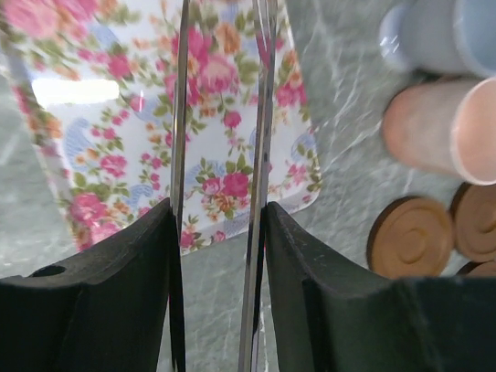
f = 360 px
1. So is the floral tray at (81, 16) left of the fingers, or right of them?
Left
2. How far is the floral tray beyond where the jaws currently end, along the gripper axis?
16.5cm
